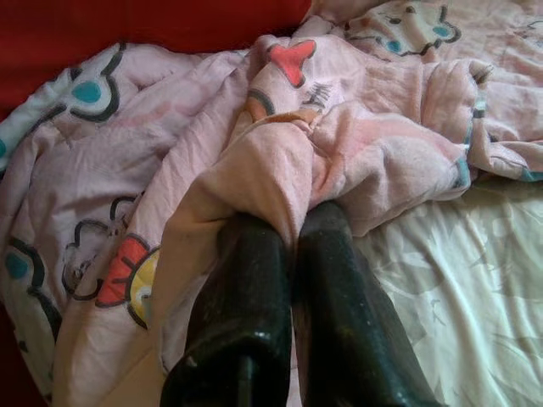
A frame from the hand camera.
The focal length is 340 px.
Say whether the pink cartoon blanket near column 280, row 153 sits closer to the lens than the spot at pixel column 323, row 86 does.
Yes.
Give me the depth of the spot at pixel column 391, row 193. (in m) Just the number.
0.10
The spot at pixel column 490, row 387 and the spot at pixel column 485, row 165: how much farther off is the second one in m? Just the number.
0.09
